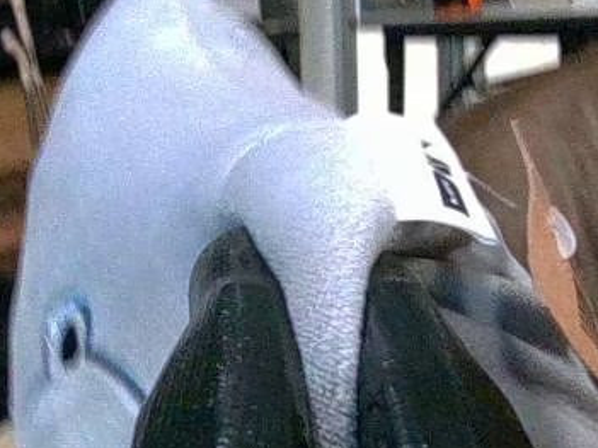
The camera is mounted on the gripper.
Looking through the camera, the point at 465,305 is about 0.116 meters away.
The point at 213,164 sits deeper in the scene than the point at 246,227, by 0.038 meters.
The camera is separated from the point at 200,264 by 0.084 meters.
